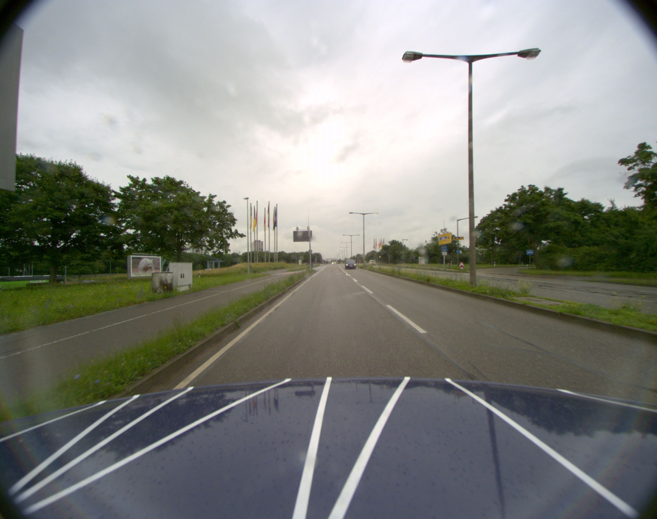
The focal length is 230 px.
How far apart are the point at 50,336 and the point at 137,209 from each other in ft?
76.1

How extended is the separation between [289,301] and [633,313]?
9691mm

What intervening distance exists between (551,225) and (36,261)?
191 ft

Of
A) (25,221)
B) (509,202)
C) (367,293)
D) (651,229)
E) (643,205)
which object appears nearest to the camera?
(367,293)

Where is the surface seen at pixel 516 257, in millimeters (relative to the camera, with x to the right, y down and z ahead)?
(63419, -1567, 78213)

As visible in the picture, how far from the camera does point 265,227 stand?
253 ft

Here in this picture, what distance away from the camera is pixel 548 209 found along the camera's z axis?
28.1 m

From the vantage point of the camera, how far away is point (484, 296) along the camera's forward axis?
321 inches

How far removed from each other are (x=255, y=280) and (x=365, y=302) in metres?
12.0

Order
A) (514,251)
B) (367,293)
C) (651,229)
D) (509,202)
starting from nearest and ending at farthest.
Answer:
(367,293) < (651,229) < (509,202) < (514,251)

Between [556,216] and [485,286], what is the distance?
28851 millimetres

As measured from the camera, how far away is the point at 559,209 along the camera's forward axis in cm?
2792

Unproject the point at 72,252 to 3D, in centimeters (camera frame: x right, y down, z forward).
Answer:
(-2861, -109, 2570)

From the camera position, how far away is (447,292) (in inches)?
404

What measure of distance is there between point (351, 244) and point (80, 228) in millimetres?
63354

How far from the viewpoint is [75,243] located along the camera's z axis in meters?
25.3

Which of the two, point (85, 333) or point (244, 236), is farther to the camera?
point (244, 236)

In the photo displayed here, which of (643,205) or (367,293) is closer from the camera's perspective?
(367,293)

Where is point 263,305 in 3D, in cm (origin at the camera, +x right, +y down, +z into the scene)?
(-240, 158, 842)

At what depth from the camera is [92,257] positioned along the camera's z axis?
3001cm

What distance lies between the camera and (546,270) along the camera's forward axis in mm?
28742

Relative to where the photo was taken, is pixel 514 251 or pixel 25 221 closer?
pixel 25 221

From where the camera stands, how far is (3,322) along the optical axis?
5328 mm
